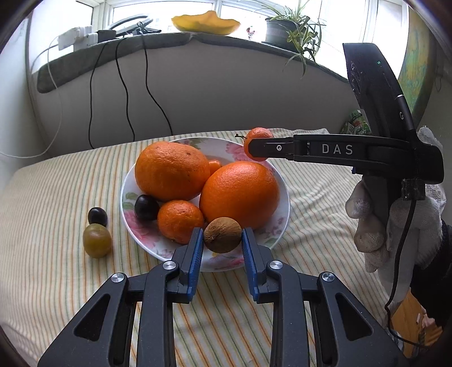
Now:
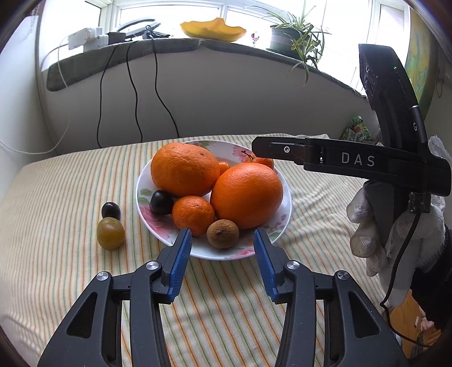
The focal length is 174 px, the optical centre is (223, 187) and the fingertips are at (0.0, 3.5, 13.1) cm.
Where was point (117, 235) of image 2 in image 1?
[102, 243]
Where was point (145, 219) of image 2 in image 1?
[129, 226]
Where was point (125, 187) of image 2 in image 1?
[113, 189]
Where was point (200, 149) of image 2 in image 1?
[187, 148]
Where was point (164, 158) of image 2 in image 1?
[147, 159]
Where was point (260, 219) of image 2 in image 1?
[254, 223]
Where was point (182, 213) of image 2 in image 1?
[167, 220]
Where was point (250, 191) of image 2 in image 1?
[242, 194]
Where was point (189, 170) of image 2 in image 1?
[173, 172]
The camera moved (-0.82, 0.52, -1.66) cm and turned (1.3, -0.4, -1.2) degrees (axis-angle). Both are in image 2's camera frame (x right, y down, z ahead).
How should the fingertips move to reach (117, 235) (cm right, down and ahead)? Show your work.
In image 1: (102, 243)
Lens distortion: too large to triangulate
Depth by eye ≈ 14.2 cm
Right of the camera ≈ -10.3 cm
Down from the camera ≈ 4.7 cm
From the fingertips = (right, down, depth) - fingertips = (-10.3, 4.7, 14.2) - (0.0, 3.5, 13.1) = (-10.3, 1.2, 1.1) cm
Between the fingers? no
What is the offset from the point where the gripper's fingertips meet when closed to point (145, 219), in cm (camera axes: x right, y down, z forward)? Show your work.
In image 1: (129, 226)
Lens distortion: too large to triangulate
Depth by eye ≈ 14.7 cm
Right of the camera ≈ -7.1 cm
Down from the camera ≈ 2.9 cm
From the fingertips = (right, down, depth) - fingertips = (-7.1, 2.9, 14.7) - (0.0, 3.5, 13.1) = (-7.1, -0.6, 1.6) cm
Between the fingers? no
